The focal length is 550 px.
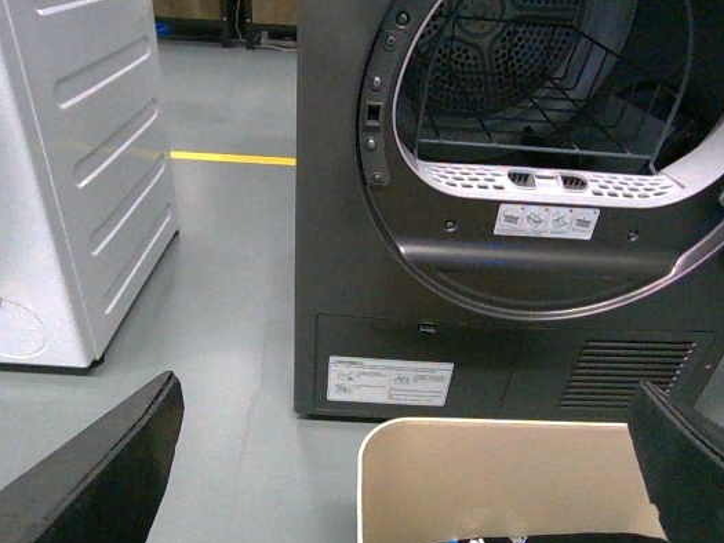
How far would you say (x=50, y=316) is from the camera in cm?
78.1

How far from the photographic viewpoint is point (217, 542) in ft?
2.045

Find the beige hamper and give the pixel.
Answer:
(504, 485)

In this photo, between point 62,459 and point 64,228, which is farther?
point 64,228

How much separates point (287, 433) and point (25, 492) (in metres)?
0.744

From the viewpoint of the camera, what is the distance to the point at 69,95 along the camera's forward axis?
73.1cm

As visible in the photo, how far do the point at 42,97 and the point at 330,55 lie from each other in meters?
0.383

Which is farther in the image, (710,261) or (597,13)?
(597,13)

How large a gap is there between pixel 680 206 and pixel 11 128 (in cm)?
79.0

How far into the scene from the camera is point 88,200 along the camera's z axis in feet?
2.628

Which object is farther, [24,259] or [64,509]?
[24,259]

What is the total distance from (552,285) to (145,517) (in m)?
0.655

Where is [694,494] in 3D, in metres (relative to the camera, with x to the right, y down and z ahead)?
(0.050, 0.034, 0.083)

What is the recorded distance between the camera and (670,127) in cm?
72.4

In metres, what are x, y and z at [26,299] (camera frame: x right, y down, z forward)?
(-0.475, 0.040, 0.765)

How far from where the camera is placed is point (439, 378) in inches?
29.86

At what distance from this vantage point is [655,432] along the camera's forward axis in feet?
0.303

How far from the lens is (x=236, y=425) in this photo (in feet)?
2.569
